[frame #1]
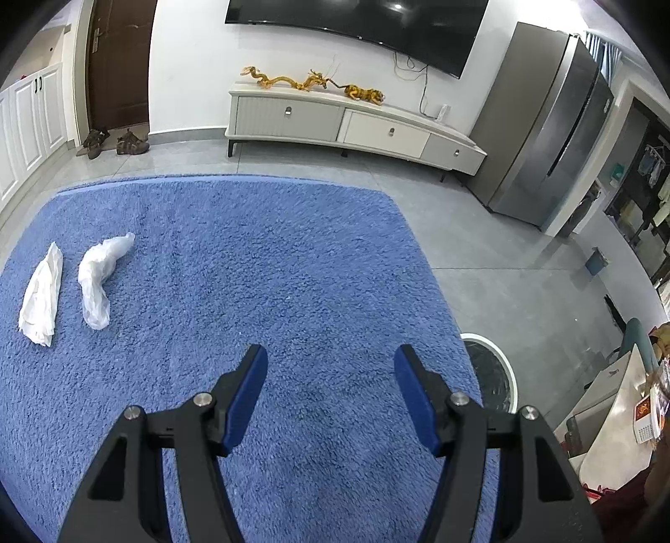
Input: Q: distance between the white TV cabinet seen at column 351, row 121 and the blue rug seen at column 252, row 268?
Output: 1.38 meters
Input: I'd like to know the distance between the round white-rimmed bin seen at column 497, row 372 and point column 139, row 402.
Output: Around 0.66 meters.
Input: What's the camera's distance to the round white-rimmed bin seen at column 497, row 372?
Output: 0.49 meters, roughly.
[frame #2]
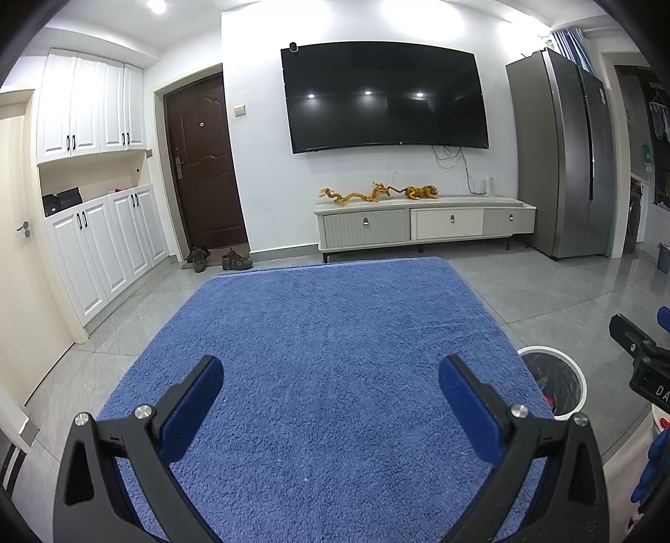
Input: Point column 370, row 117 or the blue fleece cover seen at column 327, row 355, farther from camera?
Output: I think point column 370, row 117.
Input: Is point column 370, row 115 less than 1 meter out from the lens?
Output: No
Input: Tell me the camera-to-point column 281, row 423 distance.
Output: It's roughly 0.24 meters from the lens.
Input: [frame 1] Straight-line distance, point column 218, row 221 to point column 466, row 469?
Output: The distance is about 0.29 meters.
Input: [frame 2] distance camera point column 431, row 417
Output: Its depth is about 0.22 meters.
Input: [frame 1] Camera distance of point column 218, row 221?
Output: 0.26 meters or so.
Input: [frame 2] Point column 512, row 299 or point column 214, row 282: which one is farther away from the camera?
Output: Point column 512, row 299 is further.
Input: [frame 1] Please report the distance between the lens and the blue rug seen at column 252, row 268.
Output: I'd estimate 0.23 meters.
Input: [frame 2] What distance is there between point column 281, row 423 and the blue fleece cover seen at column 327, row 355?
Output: Just about 0.12 meters.
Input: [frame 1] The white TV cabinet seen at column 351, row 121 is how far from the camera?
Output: Somewhere near 1.26 meters.
